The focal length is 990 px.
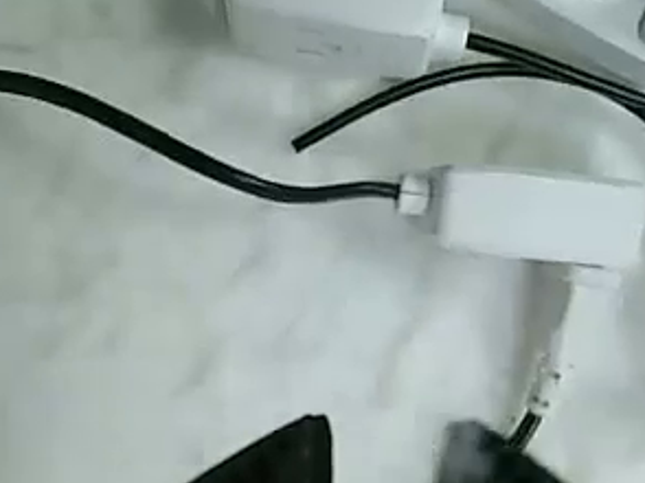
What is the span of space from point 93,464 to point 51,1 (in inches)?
4.48

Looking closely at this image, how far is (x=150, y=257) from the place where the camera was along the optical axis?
248 mm

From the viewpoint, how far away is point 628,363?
0.242m

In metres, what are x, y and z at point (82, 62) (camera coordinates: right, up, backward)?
(-0.059, 0.043, -0.254)

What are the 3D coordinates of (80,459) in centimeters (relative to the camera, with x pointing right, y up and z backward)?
(-5.9, -5.3, -24.2)

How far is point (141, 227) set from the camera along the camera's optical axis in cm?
24.8

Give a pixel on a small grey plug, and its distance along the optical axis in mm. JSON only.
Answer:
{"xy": [553, 374], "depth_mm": 242}

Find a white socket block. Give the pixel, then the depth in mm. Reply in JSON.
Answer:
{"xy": [534, 218], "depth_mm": 218}

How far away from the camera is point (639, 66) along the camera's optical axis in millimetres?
236

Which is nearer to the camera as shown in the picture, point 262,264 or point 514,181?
point 514,181

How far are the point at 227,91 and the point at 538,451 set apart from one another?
0.119 m

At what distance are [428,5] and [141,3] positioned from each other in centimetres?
7.5

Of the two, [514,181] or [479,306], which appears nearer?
[514,181]

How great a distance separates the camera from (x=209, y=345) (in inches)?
9.64

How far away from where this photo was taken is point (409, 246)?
247mm

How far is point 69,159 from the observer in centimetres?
25.1

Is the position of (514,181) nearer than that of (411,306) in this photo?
Yes

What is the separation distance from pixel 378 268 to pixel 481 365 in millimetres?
35

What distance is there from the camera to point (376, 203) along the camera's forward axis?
248mm
